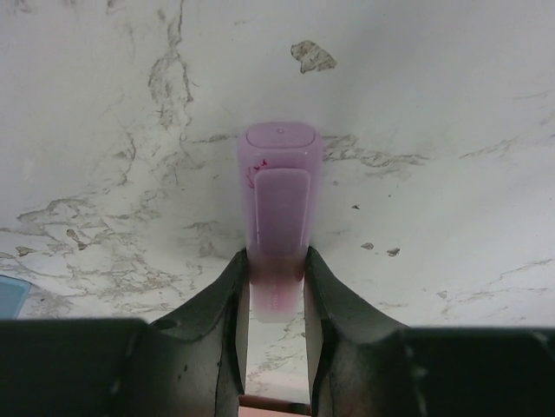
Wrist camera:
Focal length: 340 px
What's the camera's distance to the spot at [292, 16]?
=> 2.9 in
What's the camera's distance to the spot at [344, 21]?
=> 2.9 in
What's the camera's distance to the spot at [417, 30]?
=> 3.0 in
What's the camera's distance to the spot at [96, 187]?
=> 4.6 in
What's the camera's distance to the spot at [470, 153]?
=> 4.1 in
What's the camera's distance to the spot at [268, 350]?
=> 10.0 in
